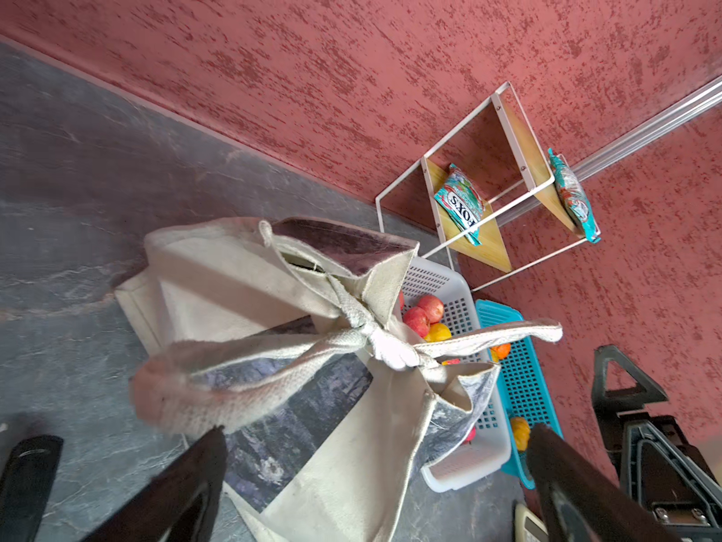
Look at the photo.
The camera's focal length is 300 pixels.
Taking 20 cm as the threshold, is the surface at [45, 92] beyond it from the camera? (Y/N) Y
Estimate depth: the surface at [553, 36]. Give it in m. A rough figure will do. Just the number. 0.46
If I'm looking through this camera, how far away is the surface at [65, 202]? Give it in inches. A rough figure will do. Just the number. 14
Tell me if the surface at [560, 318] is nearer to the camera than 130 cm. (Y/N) Y
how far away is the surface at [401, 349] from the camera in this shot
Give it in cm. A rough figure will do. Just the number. 25
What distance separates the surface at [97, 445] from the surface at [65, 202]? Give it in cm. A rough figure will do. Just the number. 24
